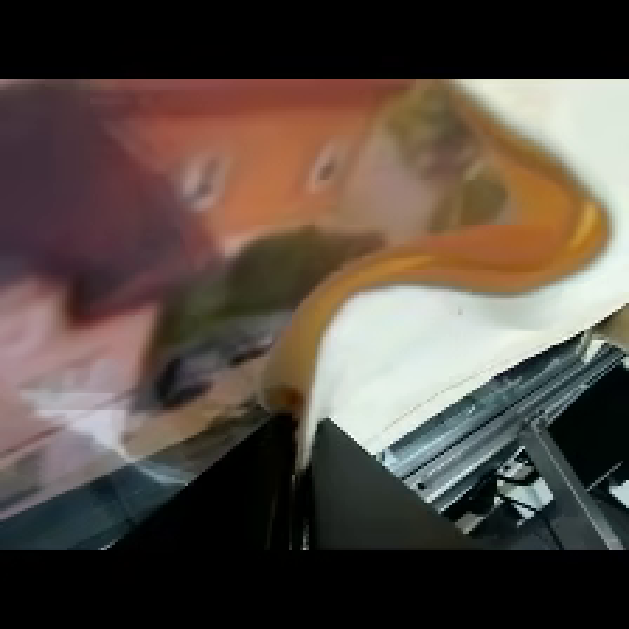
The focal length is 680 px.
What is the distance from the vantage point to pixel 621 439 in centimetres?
63.7
